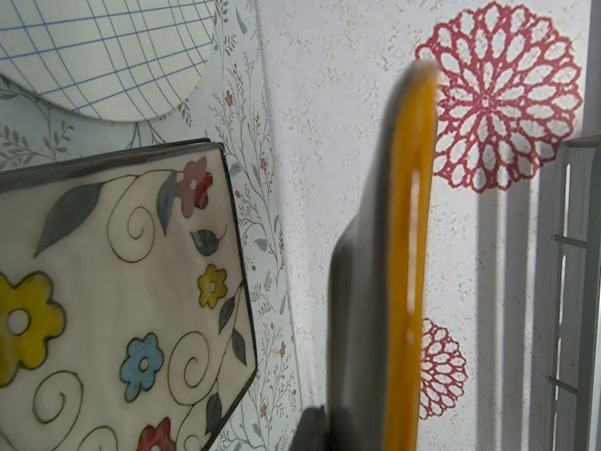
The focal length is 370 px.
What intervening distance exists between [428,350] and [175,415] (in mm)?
385

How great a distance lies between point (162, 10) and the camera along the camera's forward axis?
0.318m

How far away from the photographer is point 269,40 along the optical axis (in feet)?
1.678

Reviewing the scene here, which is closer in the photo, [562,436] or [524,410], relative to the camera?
[562,436]

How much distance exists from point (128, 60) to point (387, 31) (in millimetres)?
309

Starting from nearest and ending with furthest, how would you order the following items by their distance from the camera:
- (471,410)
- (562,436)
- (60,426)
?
(60,426) → (562,436) → (471,410)

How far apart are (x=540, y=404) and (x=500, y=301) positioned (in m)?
0.156

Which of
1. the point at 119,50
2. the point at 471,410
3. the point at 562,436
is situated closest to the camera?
the point at 119,50

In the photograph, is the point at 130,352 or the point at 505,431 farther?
the point at 505,431

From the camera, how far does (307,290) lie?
0.593 meters

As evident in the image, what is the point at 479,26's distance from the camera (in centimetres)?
41.4

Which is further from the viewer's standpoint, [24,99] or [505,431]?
[505,431]

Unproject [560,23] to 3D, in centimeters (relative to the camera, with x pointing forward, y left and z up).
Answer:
(38.0, -29.4, 21.4)

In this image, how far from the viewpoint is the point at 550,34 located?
38.7cm

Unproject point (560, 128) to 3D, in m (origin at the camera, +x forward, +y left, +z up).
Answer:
(0.406, -0.311, 0.108)

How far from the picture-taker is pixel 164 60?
1.046 feet

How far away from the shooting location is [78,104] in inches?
9.68

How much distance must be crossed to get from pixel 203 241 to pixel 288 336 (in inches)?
10.75

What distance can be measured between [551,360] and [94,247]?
43.6 cm

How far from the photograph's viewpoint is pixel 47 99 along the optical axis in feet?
0.747

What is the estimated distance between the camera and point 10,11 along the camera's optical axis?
21.9 centimetres

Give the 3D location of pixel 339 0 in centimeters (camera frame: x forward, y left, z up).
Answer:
(46.6, -5.2, 26.9)

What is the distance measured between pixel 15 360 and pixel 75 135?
130mm
